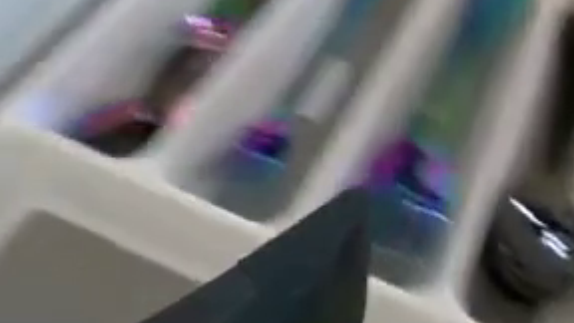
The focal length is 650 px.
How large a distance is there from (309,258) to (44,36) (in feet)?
0.97

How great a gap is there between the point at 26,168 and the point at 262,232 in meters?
0.10

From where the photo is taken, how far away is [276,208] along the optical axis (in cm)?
28.2

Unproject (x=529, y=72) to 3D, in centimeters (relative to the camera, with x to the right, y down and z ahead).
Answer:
(12.3, -4.5, 31.1)

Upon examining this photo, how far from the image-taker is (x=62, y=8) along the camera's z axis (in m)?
0.34

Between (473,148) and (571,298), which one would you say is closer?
(571,298)

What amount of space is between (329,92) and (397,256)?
9.6 centimetres

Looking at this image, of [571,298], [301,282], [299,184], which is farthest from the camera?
[299,184]

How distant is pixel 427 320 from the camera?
0.739ft

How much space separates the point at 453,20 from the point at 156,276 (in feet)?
0.67

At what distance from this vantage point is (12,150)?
0.873ft

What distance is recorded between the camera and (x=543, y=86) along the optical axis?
1.069ft

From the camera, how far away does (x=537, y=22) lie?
1.102 ft

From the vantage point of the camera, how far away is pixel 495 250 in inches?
9.82

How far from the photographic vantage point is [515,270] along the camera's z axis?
0.24 meters

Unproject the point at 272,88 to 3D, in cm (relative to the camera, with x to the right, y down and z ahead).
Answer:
(-0.6, -3.5, 31.2)

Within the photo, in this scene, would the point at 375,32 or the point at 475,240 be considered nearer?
the point at 475,240

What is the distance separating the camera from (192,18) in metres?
0.34

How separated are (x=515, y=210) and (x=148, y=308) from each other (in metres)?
0.15

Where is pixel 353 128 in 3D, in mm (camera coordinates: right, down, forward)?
(29, -14, 269)

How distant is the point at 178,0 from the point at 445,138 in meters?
0.15

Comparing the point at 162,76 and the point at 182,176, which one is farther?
the point at 162,76

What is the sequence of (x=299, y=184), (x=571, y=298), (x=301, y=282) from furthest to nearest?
(x=299, y=184), (x=571, y=298), (x=301, y=282)
